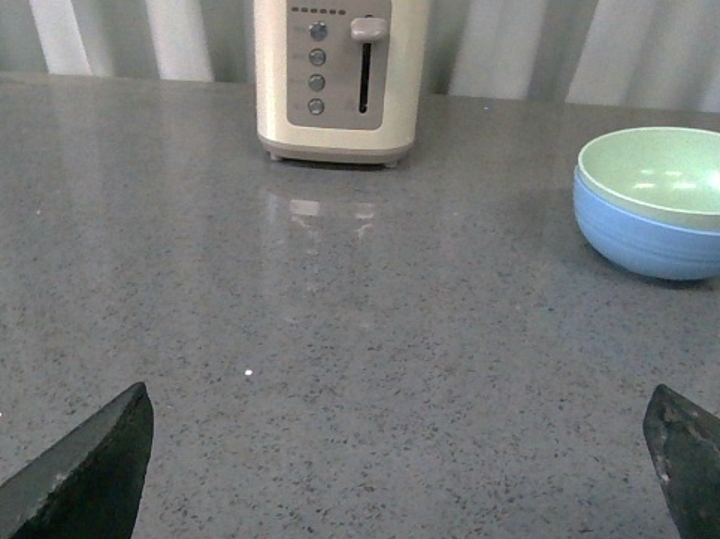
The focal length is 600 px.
- jaw tips to the blue bowl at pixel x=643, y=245 forward along the gripper's axis: 268 millimeters
- sideways alignment to the blue bowl: 192 millimeters to the right
